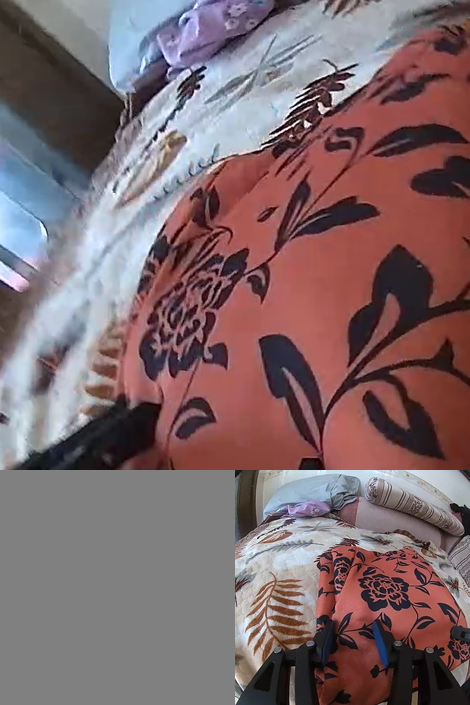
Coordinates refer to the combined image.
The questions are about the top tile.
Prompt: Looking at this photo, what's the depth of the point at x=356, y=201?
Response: ~157 mm.

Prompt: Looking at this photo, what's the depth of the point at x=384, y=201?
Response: ~147 mm.

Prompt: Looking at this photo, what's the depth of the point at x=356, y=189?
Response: ~160 mm.

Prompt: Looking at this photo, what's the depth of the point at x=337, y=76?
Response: ~413 mm.

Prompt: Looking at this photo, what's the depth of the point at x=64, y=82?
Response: ~1249 mm.

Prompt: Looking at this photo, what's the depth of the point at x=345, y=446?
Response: ~103 mm.

